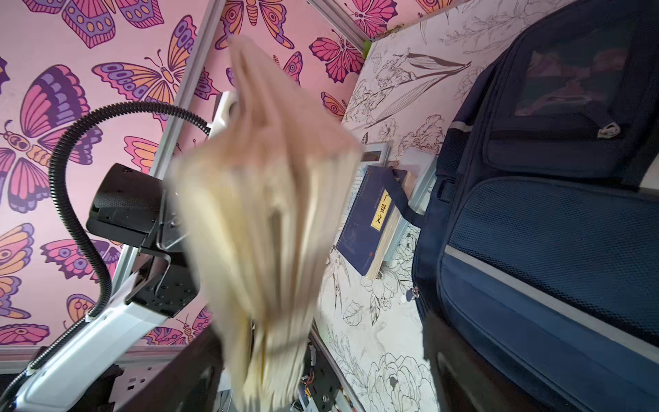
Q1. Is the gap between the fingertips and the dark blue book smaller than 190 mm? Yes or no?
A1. No

